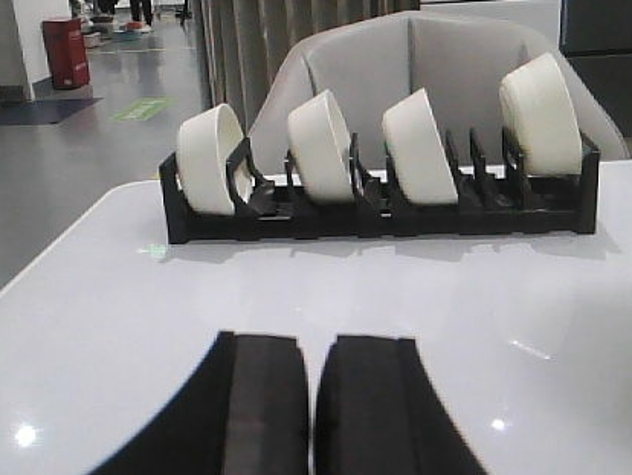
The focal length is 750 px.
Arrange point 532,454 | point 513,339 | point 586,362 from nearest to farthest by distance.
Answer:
1. point 532,454
2. point 586,362
3. point 513,339

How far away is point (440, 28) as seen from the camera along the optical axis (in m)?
1.034

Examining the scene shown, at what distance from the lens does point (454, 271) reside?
0.633m

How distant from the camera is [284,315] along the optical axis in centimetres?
57.7

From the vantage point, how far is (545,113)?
2.172ft

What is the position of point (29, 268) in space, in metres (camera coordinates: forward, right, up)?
(0.690, -0.263, -0.028)

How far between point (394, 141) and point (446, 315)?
194mm

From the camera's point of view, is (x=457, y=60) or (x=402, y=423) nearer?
(x=402, y=423)

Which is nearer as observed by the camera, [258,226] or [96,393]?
[96,393]

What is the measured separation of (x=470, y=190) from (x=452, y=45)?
0.354m

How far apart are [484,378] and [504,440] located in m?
0.064

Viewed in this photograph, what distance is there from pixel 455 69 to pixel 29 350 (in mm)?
694

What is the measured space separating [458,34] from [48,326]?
0.689 meters

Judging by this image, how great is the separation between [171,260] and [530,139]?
0.344 m

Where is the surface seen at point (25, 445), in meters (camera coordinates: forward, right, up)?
(0.446, -0.171, -0.122)

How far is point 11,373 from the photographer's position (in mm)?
522

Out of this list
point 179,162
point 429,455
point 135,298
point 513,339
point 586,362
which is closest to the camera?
point 429,455

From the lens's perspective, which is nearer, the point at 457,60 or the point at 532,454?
the point at 532,454

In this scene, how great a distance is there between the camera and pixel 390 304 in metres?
0.582

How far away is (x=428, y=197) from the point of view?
69.4 cm

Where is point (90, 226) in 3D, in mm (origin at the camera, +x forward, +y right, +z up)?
(785, -236, 11)

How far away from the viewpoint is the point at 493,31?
1009mm

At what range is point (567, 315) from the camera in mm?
549
